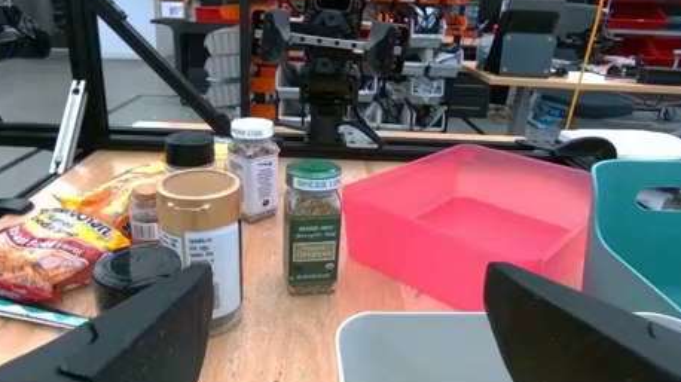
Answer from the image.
| the spot at (531, 186) distance from lens | 59 cm. |
| measured distance the spot at (442, 182) to the spot at (531, 36) | 198 cm. |
| real distance the spot at (228, 208) to the spot at (531, 186) | 40 cm. |
| camera range to the spot at (409, 354) | 26 cm. |
| depth order the spot at (48, 308) vs the spot at (531, 36) - farther | The spot at (531, 36). |
| the spot at (228, 208) or the spot at (442, 182) nearer camera | The spot at (228, 208). |
| the spot at (91, 83) observed depth | 69 cm. |
